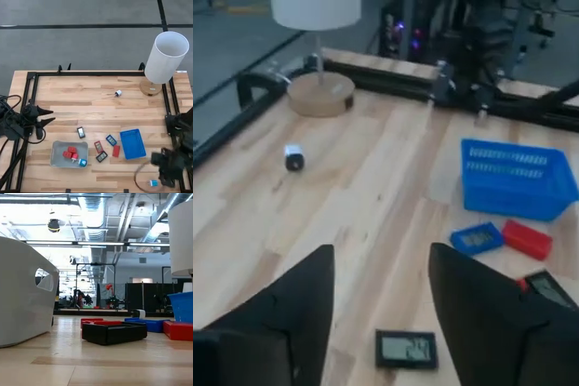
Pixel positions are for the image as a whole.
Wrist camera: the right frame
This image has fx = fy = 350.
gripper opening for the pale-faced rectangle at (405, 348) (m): 0.036
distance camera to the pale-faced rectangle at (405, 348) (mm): 359
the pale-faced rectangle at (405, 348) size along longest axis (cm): 6.2
